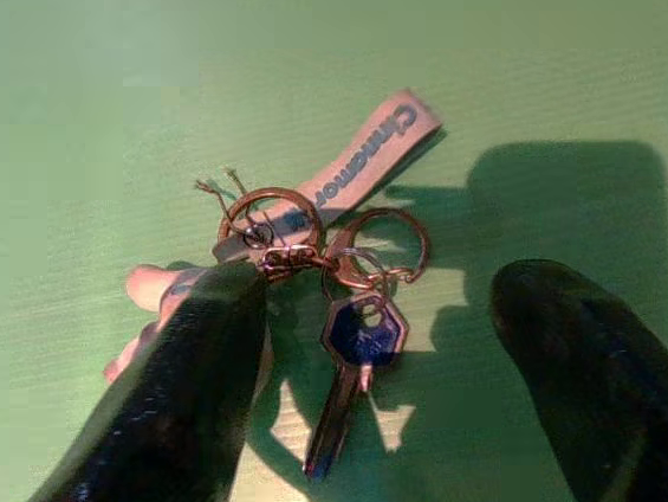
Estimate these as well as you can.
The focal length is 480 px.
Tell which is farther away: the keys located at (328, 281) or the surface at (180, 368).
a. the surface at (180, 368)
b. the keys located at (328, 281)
b. the keys located at (328, 281)

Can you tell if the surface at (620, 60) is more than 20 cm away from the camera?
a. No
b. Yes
a. No

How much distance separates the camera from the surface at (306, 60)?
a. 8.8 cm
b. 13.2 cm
b. 13.2 cm

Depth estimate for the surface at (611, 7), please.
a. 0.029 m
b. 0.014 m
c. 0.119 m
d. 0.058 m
c. 0.119 m

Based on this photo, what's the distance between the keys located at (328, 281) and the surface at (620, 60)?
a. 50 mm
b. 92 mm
b. 92 mm

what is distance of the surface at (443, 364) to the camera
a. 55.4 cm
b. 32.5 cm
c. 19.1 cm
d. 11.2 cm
d. 11.2 cm

